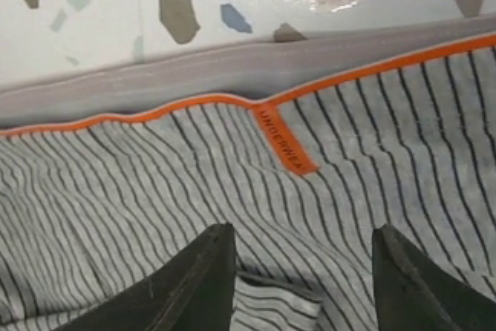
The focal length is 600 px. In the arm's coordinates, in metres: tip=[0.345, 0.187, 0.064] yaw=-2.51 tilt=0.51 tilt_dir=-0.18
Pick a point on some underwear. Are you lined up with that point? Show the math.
Underwear: pixel (29, 203)
Spot straight below the gripper: (353, 155)
Offset right in the image: about -0.157 m
Offset up in the image: about -0.062 m
Image right, in the arm's axes = (cos(yaw), sin(yaw)) = (cos(-2.51), sin(-2.51)) = (-0.807, -0.590)
Image up, in the arm's axes = (-sin(yaw), cos(yaw)) = (0.590, -0.807)
Move = offset right * image right + offset up * image up = -0.157 * (-0.807, -0.590) + (-0.062) * (0.590, -0.807) = (0.090, 0.143) m
New position = tip + move = (0.345, 0.187) + (0.090, 0.143) = (0.435, 0.330) m
Length of the move = sqrt(0.090^2 + 0.143^2) = 0.169 m
Lined up (within 0.02 m)? 0.169 >= 0.02, so no
